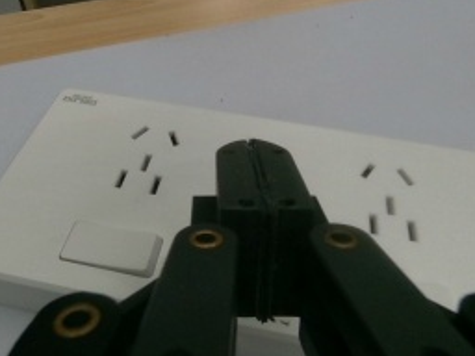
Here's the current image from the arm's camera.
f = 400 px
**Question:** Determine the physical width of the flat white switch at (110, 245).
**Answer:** 12mm

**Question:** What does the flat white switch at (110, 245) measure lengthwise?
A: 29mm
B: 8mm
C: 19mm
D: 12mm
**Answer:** A

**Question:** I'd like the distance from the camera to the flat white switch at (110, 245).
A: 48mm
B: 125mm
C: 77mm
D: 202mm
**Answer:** B

